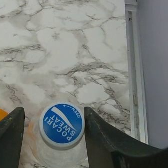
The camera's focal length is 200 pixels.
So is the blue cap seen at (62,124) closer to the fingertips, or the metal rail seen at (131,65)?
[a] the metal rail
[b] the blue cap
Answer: b
